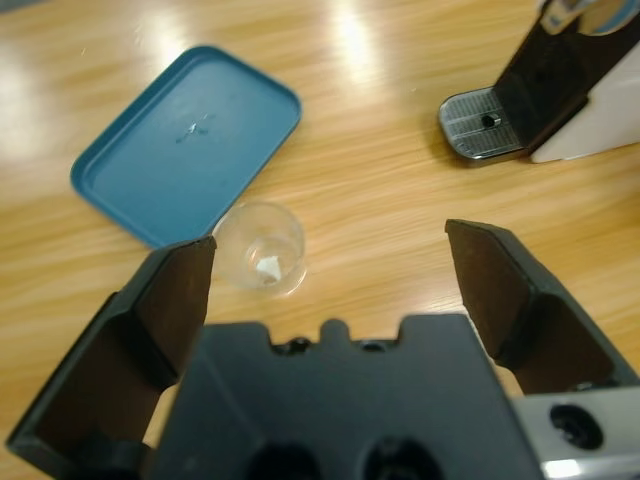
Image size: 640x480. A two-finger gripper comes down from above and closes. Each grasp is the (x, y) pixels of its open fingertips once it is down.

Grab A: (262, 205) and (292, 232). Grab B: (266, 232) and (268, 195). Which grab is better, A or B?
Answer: B

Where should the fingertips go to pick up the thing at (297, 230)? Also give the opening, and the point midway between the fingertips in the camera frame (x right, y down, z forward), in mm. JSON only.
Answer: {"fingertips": [[267, 234], [268, 193]], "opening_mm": 45, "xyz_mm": [-60, -46, 300]}

